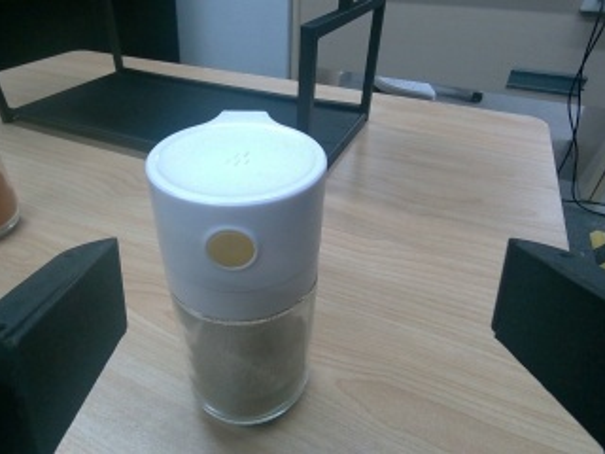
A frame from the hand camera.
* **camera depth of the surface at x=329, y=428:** 217mm
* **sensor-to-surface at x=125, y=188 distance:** 422mm
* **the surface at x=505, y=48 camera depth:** 1463mm
